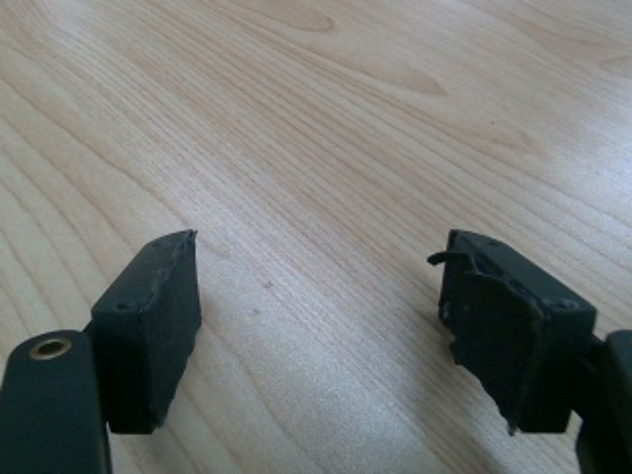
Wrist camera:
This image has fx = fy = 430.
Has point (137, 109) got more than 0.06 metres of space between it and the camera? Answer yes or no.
yes

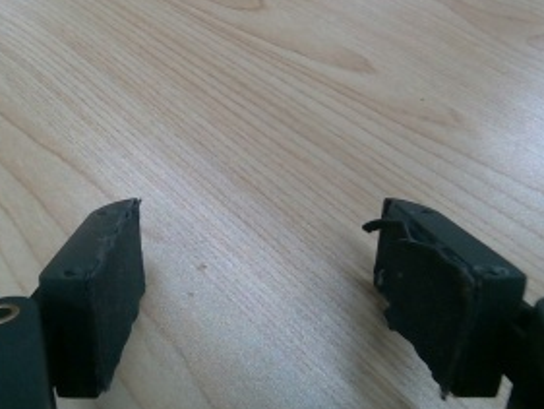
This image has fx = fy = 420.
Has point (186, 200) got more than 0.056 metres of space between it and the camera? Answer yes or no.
yes

